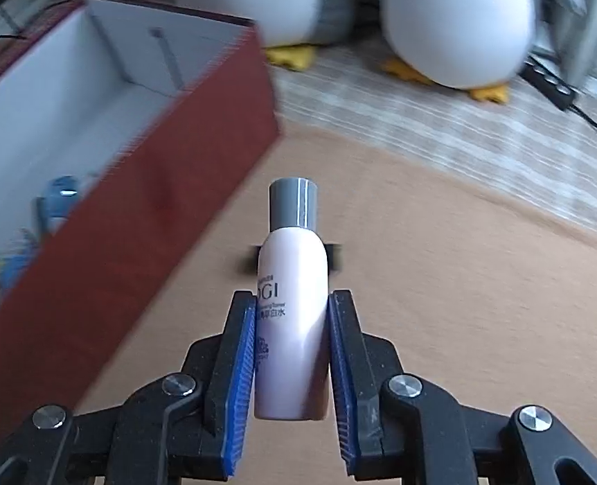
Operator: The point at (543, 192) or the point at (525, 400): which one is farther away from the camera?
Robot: Looks like the point at (543, 192).
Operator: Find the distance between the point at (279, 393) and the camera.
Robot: Looks like 10.2 cm.
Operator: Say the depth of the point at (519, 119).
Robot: It's 30.1 cm away.
